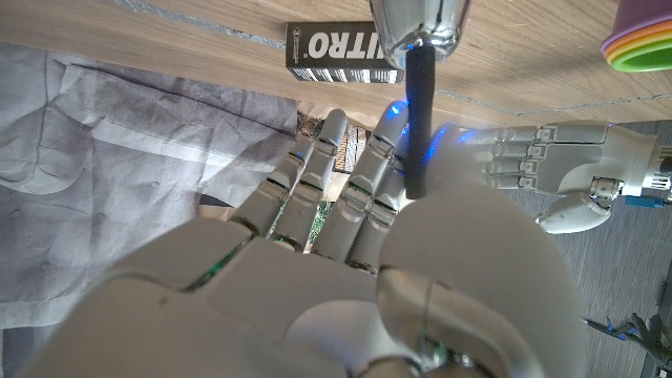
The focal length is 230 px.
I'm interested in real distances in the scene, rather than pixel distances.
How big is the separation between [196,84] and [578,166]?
25.79 inches

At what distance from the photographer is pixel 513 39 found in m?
0.250

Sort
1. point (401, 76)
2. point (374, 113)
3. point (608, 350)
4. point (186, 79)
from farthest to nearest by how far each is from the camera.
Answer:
point (608, 350), point (374, 113), point (186, 79), point (401, 76)

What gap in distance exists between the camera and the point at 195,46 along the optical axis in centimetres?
32.9

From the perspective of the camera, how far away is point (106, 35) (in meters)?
0.315

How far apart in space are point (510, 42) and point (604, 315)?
1975 mm

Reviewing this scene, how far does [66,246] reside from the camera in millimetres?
430

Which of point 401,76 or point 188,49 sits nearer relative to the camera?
point 401,76

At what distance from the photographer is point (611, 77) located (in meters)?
0.318

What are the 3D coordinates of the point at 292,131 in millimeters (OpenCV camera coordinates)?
(-120, -151, 585)

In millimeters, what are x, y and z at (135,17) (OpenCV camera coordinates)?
(-231, -188, 264)

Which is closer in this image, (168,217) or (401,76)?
(401,76)

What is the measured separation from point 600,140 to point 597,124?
18 mm

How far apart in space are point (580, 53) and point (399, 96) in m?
0.267

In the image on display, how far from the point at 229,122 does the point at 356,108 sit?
1.007 feet

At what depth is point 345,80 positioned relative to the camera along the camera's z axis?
10.93 inches

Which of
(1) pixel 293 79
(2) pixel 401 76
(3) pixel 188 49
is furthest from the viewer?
(1) pixel 293 79

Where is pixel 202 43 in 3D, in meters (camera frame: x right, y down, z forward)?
(-0.188, -0.193, 0.318)

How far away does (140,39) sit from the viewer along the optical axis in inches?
12.57

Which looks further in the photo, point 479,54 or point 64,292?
point 64,292

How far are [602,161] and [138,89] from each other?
737 millimetres

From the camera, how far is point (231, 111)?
53.2 cm

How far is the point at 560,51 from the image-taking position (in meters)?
0.268
